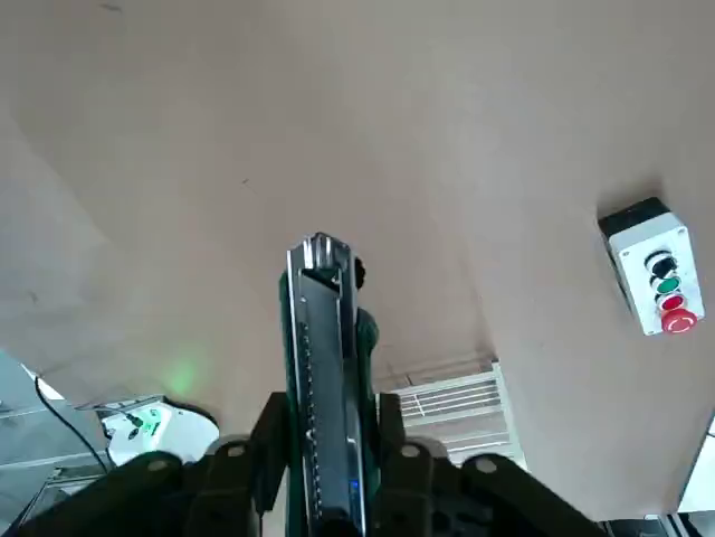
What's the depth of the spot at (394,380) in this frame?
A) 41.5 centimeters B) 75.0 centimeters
B)
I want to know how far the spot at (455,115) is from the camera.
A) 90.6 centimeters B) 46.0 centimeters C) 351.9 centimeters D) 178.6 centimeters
B)
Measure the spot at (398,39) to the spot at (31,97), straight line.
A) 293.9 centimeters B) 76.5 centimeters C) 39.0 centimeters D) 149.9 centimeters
C)
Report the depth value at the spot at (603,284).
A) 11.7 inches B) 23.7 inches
B)
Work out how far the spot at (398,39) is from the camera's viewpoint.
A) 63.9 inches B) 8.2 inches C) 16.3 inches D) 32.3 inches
C)
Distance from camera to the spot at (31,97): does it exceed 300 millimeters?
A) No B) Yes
B)
